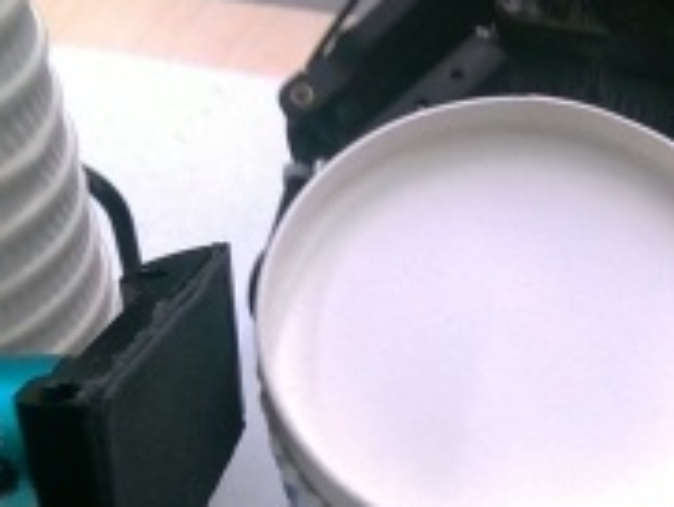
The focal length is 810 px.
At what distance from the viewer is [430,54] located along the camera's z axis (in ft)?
0.60

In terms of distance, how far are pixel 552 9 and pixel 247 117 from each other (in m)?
0.34

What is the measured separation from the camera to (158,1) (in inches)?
23.11

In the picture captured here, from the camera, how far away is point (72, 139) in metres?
0.21

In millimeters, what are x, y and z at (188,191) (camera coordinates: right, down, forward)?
(-77, -32, 445)

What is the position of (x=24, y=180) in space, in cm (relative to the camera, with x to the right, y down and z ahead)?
(-6.8, -1.6, 18.8)

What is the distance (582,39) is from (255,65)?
0.40 meters

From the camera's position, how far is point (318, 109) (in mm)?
181

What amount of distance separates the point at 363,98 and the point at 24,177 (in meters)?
0.08

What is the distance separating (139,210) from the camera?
1.423 ft

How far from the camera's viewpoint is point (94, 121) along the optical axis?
48.6 centimetres

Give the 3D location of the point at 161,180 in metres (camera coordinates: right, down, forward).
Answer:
(-0.092, -0.039, 0.451)

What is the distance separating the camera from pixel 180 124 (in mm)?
487

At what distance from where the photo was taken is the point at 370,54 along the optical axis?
178 millimetres

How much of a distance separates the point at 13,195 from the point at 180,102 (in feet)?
1.07

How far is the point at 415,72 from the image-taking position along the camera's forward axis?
18.3 cm
